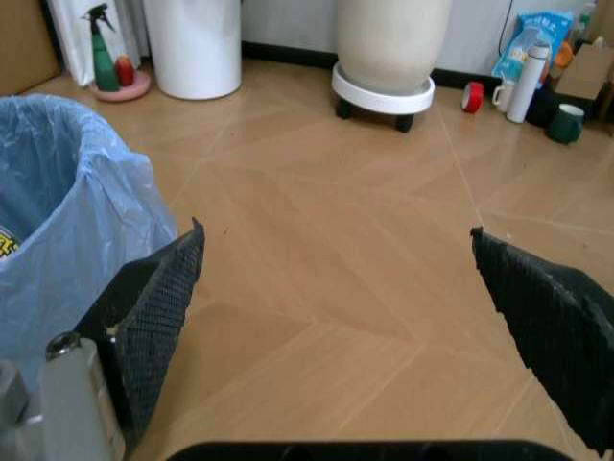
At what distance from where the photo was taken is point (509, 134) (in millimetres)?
1209

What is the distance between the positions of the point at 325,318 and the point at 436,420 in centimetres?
22.6

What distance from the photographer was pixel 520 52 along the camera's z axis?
4.233 ft

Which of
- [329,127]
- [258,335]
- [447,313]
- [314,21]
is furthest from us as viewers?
[314,21]

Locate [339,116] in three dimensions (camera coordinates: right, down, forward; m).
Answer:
(0.138, -0.339, 1.213)

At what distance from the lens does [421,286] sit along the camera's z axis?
2.210ft

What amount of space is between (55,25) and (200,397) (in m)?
1.319

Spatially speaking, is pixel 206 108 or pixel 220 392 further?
pixel 206 108

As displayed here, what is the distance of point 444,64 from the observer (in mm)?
1498

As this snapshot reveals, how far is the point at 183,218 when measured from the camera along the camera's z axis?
30.09 inches

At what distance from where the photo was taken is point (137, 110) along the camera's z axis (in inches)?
44.75

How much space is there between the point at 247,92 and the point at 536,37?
121.5 centimetres

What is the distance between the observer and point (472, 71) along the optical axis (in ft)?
4.871

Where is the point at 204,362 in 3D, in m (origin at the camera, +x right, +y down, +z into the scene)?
(-0.170, 0.167, 0.531)

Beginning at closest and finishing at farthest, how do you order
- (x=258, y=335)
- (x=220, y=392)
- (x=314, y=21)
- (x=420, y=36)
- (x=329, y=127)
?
1. (x=220, y=392)
2. (x=258, y=335)
3. (x=420, y=36)
4. (x=329, y=127)
5. (x=314, y=21)

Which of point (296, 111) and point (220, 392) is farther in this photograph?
point (296, 111)

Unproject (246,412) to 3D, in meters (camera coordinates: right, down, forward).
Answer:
(-0.090, 0.210, 0.482)

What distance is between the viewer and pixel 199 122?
1111 mm

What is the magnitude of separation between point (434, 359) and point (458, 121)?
954 millimetres

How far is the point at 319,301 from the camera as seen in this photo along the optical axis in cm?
63.2

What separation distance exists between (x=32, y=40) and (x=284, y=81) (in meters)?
0.975

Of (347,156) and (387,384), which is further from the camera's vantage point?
(347,156)

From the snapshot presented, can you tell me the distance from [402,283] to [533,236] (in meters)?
0.423
